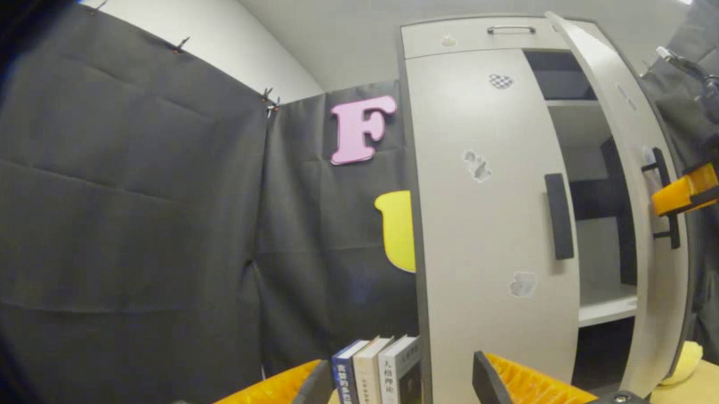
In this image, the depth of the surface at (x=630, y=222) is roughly 46.9cm.
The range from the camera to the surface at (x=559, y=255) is 33.4cm.
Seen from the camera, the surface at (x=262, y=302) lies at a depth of 105.3cm.
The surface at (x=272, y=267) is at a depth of 108.1cm.
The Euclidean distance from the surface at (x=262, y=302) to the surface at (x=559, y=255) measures 106.6cm.
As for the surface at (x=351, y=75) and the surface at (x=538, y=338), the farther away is the surface at (x=351, y=75).
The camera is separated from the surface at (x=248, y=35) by 167.6cm.
